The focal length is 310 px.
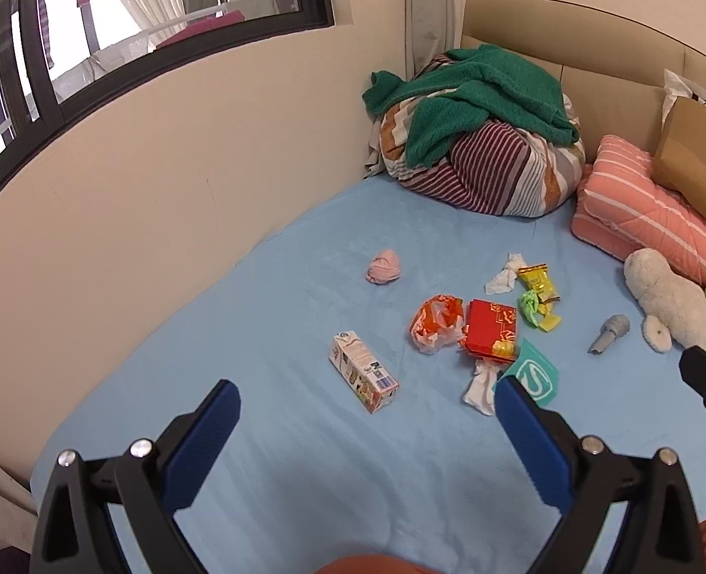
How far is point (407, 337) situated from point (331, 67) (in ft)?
2.294

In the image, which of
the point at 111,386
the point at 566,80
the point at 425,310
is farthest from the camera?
the point at 566,80

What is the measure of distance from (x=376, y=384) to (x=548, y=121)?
2.400 feet

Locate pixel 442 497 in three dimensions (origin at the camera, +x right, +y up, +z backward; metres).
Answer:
(0.114, -0.274, -0.326)

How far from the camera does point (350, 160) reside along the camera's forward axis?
0.872 m

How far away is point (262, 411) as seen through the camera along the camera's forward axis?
457 mm

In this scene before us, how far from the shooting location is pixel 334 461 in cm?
38.6

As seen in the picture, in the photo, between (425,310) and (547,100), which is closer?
(425,310)

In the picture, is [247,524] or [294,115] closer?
[247,524]

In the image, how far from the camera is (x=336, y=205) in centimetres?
83.7

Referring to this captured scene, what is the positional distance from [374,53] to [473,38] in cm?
47.5

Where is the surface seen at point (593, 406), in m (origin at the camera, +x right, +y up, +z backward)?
(0.373, -0.187, -0.353)

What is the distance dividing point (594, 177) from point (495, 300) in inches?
14.50

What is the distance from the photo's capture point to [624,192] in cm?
44.1

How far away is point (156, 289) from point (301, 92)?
0.578 m

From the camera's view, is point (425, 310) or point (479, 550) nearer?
point (479, 550)

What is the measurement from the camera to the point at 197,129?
1.738 feet

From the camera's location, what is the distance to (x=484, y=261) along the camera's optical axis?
0.608 m

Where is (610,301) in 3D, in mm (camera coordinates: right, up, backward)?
(521, -26, -475)

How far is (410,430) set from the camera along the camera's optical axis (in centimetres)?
40.2

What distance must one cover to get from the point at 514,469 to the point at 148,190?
0.792 meters

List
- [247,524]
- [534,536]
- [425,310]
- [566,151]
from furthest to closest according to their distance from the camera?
1. [566,151]
2. [425,310]
3. [247,524]
4. [534,536]

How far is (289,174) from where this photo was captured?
75.2 centimetres
